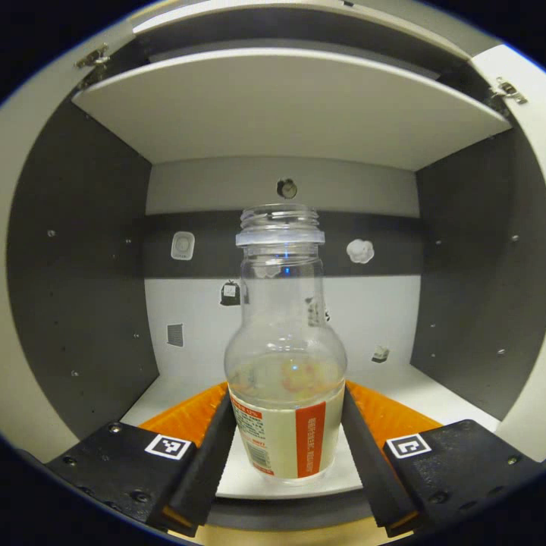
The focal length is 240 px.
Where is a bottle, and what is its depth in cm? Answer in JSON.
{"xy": [284, 351], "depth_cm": 9.5}
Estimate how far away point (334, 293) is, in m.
0.38
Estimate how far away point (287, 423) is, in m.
0.09
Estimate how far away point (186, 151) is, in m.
0.31
